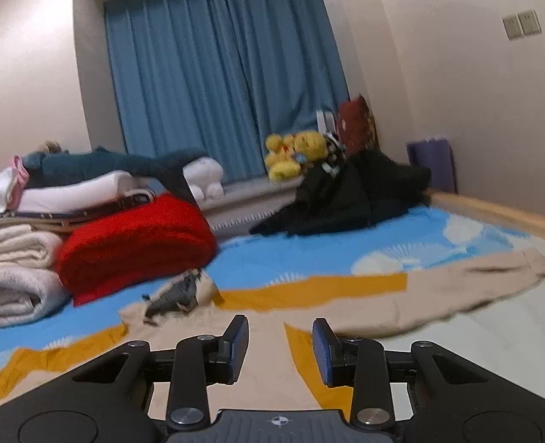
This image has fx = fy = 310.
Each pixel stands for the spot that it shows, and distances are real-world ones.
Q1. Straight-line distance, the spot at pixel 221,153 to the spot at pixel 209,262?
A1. As the crow flies, the spot at pixel 221,153 to the spot at pixel 209,262 is 1244 mm.

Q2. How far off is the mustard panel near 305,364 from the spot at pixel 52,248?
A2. From the spot at pixel 52,248 to the mustard panel near 305,364 it is 1016 mm.

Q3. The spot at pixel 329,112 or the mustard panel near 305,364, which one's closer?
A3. In the comparison between the mustard panel near 305,364 and the spot at pixel 329,112, the closer to the camera is the mustard panel near 305,364.

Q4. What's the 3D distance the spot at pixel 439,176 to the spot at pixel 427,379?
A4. From the spot at pixel 439,176 to the spot at pixel 427,379 it is 1530 mm.

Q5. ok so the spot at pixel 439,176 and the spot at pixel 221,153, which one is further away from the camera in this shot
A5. Between the spot at pixel 439,176 and the spot at pixel 221,153, the greater distance from the camera belongs to the spot at pixel 221,153.

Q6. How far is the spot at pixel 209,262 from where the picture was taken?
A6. The depth of the spot at pixel 209,262 is 1064 mm.

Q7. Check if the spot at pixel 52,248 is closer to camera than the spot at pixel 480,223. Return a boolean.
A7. False

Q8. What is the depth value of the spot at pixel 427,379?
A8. The spot at pixel 427,379 sits 64 mm from the camera.

